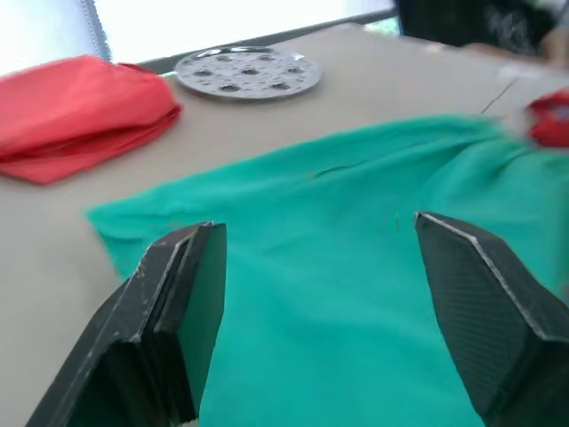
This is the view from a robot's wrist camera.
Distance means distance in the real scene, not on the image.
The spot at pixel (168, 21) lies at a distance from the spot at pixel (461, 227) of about 78 cm.
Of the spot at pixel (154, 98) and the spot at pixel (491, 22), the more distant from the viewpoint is the spot at pixel (491, 22).
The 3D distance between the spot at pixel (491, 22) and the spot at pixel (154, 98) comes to 99 cm.
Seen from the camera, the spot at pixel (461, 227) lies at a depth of 8 cm.
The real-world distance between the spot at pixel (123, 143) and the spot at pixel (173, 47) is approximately 46 cm.
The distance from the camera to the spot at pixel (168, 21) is 70 cm.
